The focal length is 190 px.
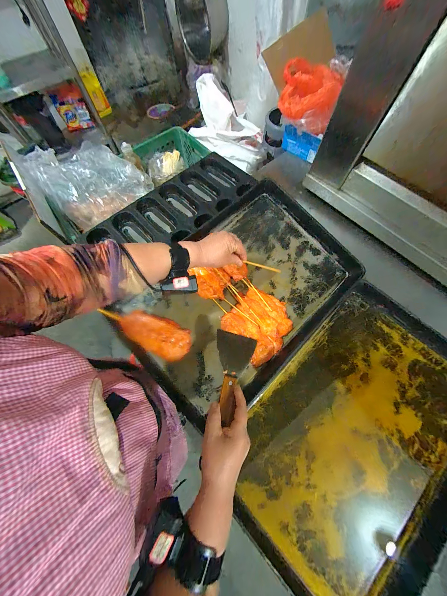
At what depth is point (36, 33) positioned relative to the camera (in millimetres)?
1261

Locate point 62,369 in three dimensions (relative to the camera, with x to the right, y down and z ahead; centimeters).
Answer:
(-19.4, 8.6, 23.5)

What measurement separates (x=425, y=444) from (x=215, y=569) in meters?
0.496

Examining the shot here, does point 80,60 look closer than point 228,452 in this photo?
No

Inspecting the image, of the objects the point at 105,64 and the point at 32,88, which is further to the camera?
the point at 105,64

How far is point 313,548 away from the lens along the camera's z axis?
382mm

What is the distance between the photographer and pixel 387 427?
0.448 meters

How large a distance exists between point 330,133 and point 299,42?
510 millimetres

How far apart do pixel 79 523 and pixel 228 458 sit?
177 millimetres

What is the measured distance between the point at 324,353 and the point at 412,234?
46.5 centimetres

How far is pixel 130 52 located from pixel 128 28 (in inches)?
5.95

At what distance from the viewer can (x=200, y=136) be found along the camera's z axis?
0.878 metres

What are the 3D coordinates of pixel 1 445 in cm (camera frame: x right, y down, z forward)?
(-17.2, 11.5, 15.1)

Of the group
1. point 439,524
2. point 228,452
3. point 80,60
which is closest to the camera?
point 228,452

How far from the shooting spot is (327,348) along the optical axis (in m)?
0.521

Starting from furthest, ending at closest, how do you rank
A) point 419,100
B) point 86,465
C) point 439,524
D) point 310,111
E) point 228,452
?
point 310,111 → point 419,100 → point 439,524 → point 228,452 → point 86,465

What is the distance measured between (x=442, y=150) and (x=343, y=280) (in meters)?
0.347

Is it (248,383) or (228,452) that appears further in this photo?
(248,383)

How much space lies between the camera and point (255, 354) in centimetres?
50.8

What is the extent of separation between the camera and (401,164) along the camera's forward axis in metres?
0.517

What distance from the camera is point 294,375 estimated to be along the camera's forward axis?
19.28 inches

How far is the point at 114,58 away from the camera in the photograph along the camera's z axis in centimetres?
170.2

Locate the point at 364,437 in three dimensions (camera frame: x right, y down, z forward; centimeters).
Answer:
(32.1, 31.9, 44.4)
